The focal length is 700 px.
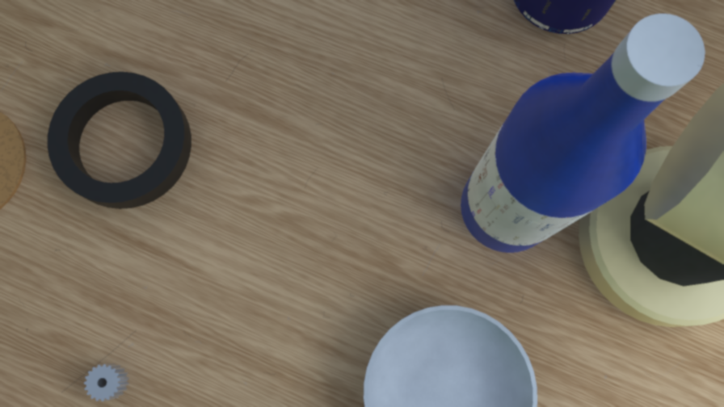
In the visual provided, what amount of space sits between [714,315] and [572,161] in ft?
0.807

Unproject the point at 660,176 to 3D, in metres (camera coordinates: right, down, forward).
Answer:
(0.186, -0.017, 0.438)

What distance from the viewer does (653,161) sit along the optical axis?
0.537 meters

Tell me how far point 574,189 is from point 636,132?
0.044 m

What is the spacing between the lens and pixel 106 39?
595 mm

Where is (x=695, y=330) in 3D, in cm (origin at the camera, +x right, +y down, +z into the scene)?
(25.9, 9.9, 54.5)

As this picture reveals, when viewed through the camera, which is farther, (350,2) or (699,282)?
(350,2)

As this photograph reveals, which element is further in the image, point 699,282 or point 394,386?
point 394,386

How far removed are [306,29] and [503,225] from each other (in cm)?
24.9

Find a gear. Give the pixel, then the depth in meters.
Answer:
[107,382], 0.517 meters

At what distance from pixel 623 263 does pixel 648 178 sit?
69 millimetres

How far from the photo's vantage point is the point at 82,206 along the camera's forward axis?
0.566 m

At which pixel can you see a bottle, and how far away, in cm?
(577, 138), 33.9 cm

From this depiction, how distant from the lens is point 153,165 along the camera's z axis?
0.548 meters

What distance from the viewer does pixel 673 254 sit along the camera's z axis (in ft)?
1.540

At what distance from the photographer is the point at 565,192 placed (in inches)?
14.52

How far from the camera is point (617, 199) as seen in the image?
0.531 meters

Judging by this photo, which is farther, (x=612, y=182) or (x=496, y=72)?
(x=496, y=72)

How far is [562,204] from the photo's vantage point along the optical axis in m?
0.379
